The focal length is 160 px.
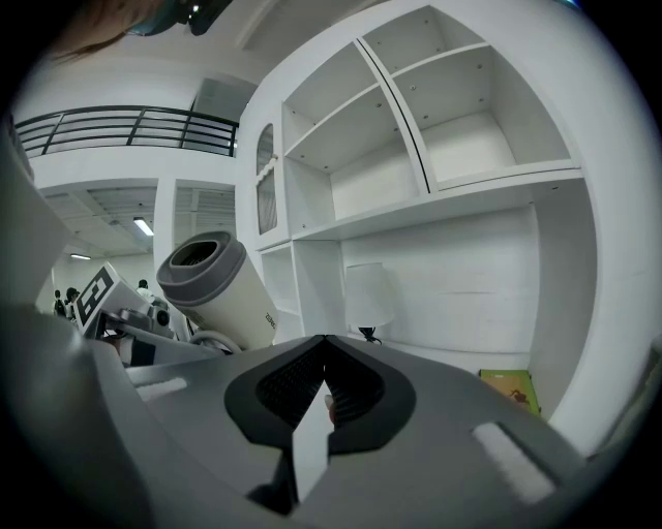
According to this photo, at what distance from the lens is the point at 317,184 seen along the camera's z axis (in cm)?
60.4

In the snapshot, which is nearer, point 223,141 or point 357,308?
point 357,308

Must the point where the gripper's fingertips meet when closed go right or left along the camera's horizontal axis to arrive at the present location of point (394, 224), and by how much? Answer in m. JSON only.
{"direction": "right", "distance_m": 0.195}

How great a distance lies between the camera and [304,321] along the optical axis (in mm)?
509

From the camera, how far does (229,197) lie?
7.418ft

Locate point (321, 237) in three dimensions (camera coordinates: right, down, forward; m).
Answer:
(-0.028, -0.084, 0.520)

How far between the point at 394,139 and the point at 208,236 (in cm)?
62.3

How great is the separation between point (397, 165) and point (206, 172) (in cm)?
227.1

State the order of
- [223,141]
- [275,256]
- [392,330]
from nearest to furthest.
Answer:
[392,330]
[275,256]
[223,141]

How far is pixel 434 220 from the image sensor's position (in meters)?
0.412

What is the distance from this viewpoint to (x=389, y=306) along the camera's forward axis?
429 mm

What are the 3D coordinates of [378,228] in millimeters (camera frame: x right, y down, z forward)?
(155, -106, 481)

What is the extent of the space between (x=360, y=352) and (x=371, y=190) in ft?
1.913

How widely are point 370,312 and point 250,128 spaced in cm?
226.8

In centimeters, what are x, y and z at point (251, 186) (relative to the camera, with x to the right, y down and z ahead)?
(-38.2, -37.4, 68.3)

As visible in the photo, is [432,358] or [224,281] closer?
[224,281]

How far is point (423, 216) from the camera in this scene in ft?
1.133

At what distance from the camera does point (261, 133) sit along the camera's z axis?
0.610 m

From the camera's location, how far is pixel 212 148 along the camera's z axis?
169.4 centimetres

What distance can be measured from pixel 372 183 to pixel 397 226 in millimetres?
203

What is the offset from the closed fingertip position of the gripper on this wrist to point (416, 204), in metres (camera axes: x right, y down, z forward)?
(0.159, -0.155, 0.138)

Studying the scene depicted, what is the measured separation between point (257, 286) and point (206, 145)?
2.881m

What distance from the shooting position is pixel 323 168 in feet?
2.016

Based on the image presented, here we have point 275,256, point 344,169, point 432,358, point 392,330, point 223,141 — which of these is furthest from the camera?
point 223,141

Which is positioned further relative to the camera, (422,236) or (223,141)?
(223,141)

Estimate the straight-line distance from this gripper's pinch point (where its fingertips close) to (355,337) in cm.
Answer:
61.8

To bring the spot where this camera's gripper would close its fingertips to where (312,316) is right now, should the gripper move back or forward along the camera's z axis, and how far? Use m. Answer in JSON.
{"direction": "forward", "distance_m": 0.429}
